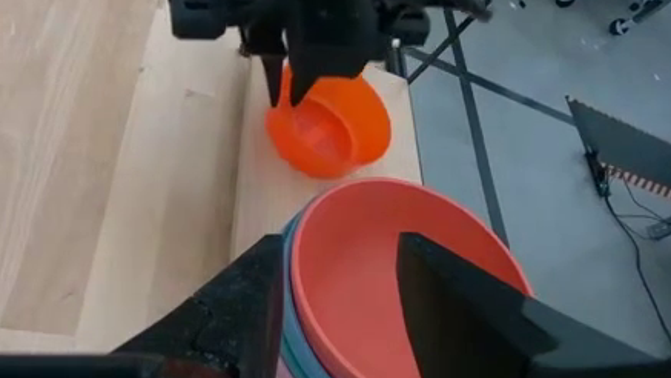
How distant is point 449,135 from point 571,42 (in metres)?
1.658

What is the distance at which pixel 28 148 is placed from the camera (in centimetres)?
37.4

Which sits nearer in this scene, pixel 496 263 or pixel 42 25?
pixel 496 263

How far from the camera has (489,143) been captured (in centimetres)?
224.1

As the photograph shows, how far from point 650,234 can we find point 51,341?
278.4 cm

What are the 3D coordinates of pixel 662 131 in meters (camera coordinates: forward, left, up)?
(3.196, -1.995, 0.359)

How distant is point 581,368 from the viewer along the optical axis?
53 millimetres

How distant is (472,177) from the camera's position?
206.1 cm

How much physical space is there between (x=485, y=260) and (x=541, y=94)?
2.620 metres

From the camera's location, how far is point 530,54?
9.385 feet

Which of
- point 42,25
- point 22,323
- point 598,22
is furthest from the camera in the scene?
point 598,22

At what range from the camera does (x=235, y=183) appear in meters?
0.459

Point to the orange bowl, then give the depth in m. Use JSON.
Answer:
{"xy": [326, 126], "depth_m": 0.486}

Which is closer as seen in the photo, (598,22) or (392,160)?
(392,160)

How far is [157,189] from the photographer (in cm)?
41.6

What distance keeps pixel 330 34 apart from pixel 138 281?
0.237 metres

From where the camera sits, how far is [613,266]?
2.250m

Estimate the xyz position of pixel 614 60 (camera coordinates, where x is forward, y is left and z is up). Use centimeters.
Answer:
(339.6, -183.5, 85.2)
